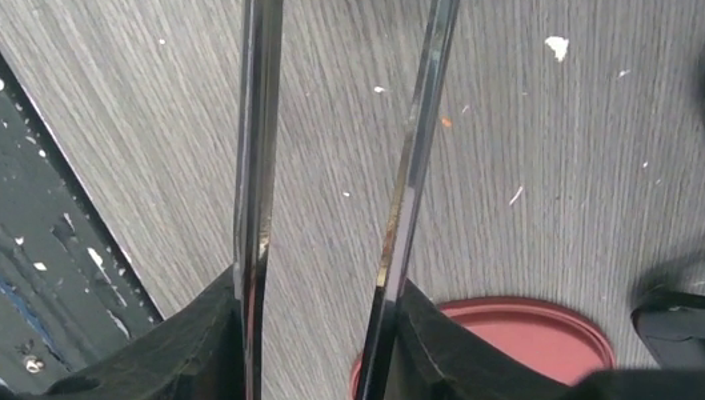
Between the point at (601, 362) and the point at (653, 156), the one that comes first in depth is the point at (653, 156).
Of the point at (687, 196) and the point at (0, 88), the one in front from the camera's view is the point at (0, 88).
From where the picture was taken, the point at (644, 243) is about 0.26 m away.
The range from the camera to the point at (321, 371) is 0.32 m.
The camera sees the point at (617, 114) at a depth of 0.22 m.
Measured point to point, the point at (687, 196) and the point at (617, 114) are 0.06 m apart.
